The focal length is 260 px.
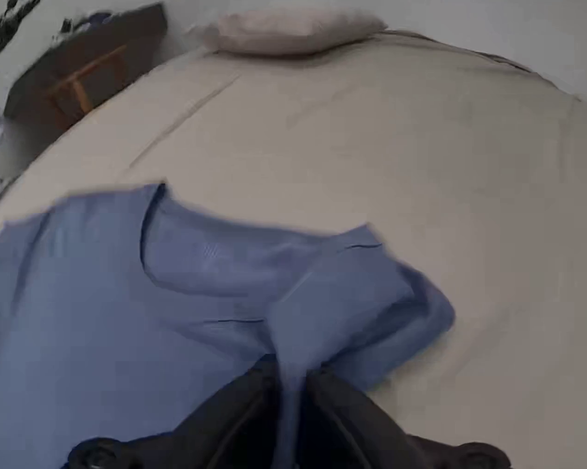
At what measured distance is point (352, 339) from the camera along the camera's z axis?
115 mm

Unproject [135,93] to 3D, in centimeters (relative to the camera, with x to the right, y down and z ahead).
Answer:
(-38.1, -34.6, 50.6)

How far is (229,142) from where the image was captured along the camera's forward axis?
281 mm

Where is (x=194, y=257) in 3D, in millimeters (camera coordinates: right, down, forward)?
(-68, 16, 173)

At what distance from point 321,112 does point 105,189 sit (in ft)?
0.92

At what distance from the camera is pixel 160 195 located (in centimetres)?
22.3

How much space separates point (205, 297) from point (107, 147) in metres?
0.34

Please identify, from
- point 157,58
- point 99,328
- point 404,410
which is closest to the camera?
point 404,410

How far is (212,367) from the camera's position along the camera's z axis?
0.425ft

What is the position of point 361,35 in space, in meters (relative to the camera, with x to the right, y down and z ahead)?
(0.179, -0.529, 0.555)

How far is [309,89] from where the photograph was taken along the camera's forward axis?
364 mm

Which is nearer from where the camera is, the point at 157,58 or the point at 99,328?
the point at 99,328

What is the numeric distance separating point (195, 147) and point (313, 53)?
41.0cm

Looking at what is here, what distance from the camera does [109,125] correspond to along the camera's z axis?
0.40 m

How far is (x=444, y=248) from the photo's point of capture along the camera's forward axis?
0.563 ft

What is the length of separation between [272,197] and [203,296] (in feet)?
0.33

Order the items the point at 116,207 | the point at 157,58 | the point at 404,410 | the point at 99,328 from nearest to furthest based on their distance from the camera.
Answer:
the point at 404,410 → the point at 99,328 → the point at 116,207 → the point at 157,58

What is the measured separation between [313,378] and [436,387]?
0.277 feet

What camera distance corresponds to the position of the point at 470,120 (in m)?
0.29

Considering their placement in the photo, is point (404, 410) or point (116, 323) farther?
point (116, 323)

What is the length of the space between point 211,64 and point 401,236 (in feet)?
2.06

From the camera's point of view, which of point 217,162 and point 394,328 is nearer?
point 394,328

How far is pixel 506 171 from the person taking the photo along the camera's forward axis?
0.728ft
